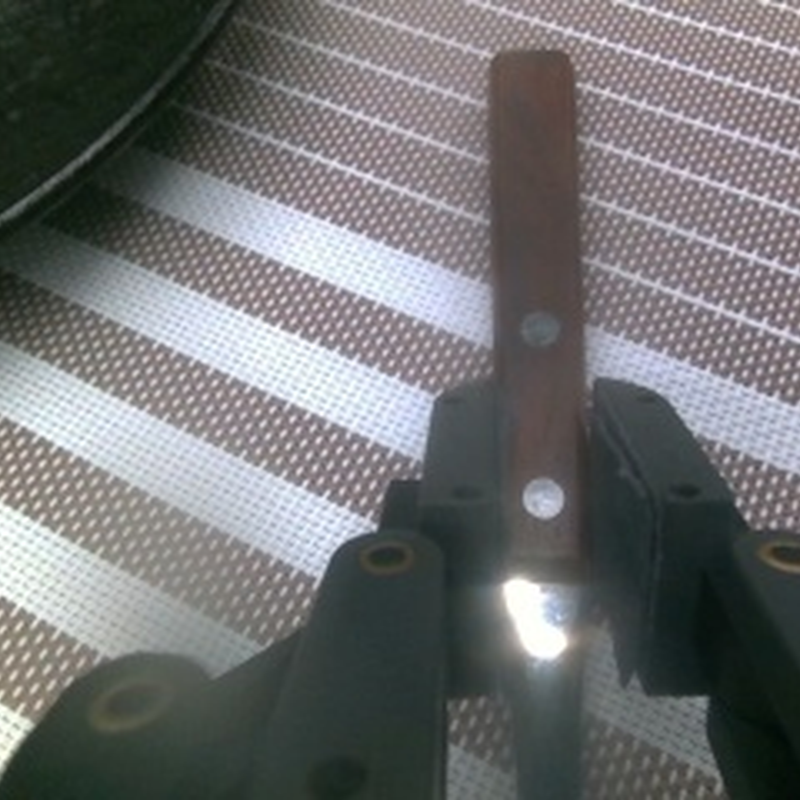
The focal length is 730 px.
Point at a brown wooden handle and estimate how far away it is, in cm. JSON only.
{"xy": [531, 75], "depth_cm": 11.0}
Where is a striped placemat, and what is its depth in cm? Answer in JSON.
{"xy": [88, 451], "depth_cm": 11.4}
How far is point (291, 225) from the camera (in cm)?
13.0
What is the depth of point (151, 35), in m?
0.12
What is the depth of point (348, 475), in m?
0.11
